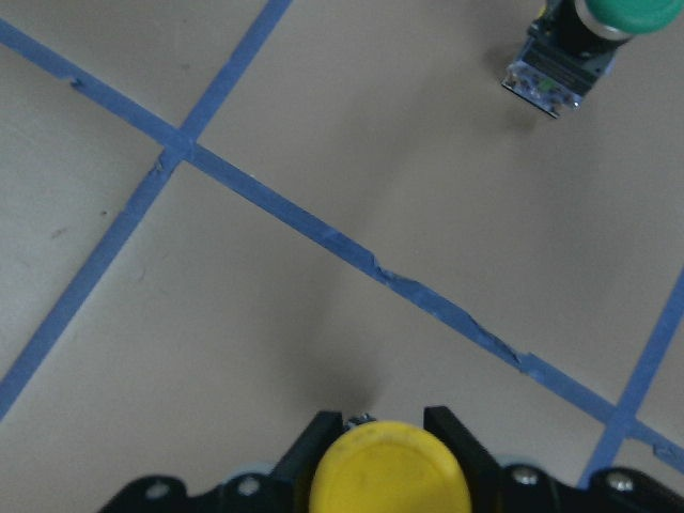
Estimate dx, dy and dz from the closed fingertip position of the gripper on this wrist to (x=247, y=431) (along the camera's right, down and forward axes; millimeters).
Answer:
(-54, 19, 59)

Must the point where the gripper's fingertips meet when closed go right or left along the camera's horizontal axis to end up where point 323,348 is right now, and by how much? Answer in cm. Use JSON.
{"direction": "left", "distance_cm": 2.1}

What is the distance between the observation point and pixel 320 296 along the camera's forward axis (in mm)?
227

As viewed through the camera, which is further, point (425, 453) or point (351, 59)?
point (351, 59)

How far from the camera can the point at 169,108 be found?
0.772ft

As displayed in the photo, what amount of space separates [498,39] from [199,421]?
0.230 m

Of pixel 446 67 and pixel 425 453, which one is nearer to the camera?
pixel 425 453

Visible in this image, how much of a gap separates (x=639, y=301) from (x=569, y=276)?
1.40 inches

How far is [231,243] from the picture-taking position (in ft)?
0.750

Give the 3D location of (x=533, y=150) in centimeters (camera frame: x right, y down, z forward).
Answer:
(9.1, -5.1, 24.0)

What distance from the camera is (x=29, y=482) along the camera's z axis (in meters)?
0.212

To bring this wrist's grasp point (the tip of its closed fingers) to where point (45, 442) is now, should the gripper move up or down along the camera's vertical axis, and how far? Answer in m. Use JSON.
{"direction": "down", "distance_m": 0.023}

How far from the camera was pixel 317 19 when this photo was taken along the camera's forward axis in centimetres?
24.4

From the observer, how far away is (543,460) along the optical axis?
0.222m

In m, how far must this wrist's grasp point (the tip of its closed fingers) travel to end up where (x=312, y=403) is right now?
0.067

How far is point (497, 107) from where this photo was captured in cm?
24.2

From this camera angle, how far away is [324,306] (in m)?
0.227

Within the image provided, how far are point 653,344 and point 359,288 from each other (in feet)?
0.459

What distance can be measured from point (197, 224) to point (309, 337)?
0.239 feet

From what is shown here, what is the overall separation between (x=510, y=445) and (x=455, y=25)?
0.662 ft

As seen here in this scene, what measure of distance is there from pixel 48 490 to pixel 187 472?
0.060 m

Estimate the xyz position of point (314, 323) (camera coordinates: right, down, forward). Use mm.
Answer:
(-13, 30, 226)

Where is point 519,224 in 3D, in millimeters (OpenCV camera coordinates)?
(83, -15, 235)

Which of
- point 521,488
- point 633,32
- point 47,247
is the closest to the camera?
point 521,488

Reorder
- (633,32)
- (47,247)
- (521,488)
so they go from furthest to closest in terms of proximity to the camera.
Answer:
(47,247), (633,32), (521,488)

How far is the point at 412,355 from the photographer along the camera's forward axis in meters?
0.226

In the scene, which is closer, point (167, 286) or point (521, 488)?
point (521, 488)
